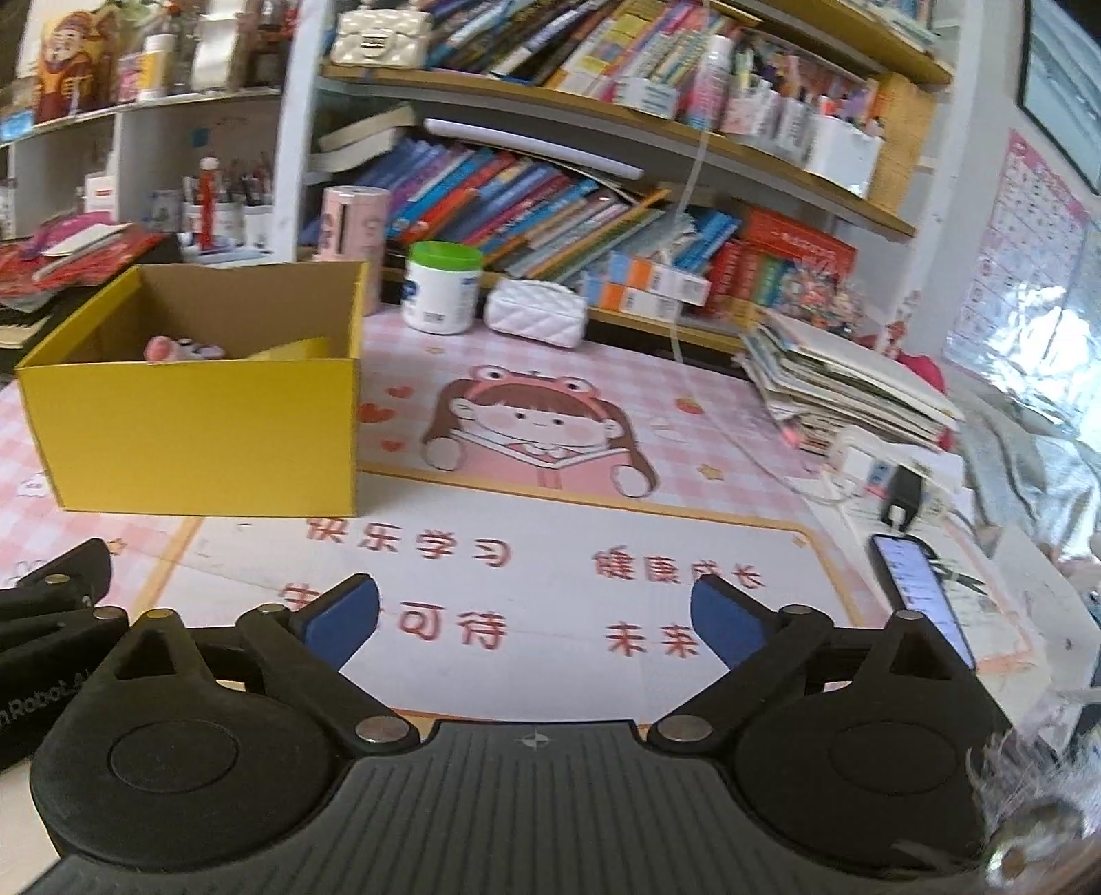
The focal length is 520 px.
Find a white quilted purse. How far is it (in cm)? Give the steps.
Location: (533, 309)
Edge pixels: (487, 298), (586, 322)
Size in the image = √((586 − 487)² + (322 − 298)²) = 102 px
Real size ≈ 12.6 cm
Depth = focal length × real size ÷ size in the image = 520 × 12.6 ÷ 102 = 64.2 cm
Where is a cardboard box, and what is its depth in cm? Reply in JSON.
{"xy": [128, 433], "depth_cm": 24.7}
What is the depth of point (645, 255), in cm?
72.2
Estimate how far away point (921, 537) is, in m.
0.434
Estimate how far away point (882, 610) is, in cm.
35.8
